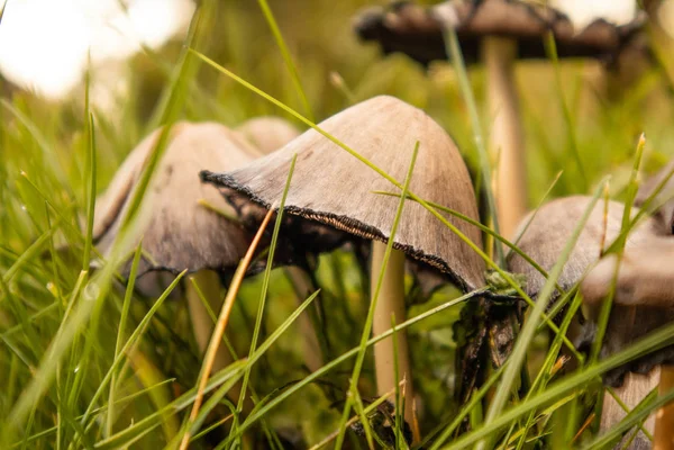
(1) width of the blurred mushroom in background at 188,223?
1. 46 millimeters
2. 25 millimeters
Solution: 1
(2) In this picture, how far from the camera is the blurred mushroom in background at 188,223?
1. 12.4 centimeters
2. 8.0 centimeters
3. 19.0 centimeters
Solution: 3
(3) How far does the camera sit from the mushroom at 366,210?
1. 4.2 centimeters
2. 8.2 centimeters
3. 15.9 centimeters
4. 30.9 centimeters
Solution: 3
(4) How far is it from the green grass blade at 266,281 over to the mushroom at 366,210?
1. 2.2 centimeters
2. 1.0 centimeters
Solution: 1
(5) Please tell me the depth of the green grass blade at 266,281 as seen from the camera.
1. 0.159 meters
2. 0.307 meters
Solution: 1
